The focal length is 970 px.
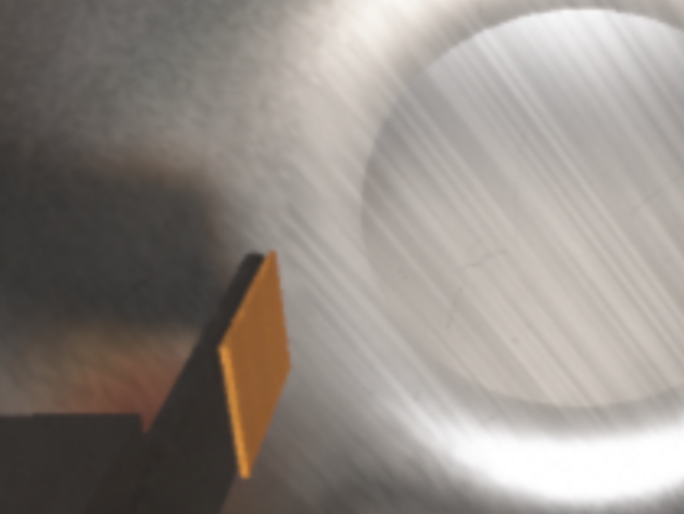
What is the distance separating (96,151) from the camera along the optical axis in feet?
0.416

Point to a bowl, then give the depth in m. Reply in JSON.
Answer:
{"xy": [604, 138], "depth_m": 0.132}

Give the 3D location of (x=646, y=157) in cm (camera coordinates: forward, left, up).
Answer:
(13.2, -4.3, 1.4)

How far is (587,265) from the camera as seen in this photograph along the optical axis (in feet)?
0.465

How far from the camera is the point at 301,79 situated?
0.134 metres

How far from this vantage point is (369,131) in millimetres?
138

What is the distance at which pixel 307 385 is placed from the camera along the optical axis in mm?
155

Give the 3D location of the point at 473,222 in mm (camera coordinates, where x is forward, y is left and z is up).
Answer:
(142, -19, 5)

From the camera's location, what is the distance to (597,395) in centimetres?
15.2

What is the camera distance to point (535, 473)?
0.159 m

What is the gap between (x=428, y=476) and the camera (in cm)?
15.9
